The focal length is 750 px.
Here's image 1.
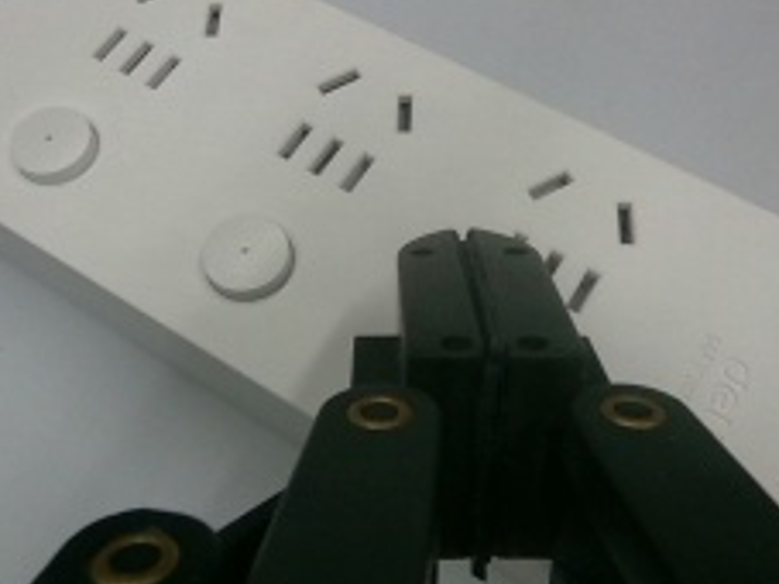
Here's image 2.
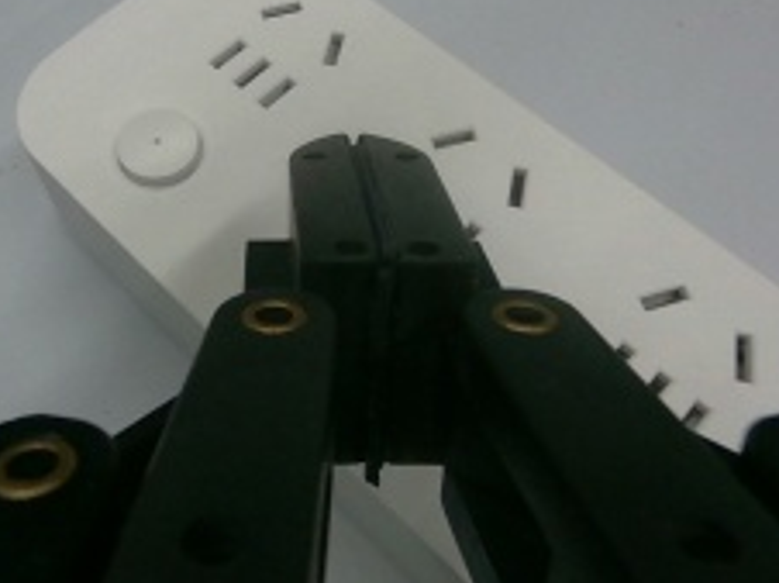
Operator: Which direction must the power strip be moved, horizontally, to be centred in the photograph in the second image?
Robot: Left
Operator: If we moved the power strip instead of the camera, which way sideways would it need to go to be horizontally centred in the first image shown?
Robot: Right
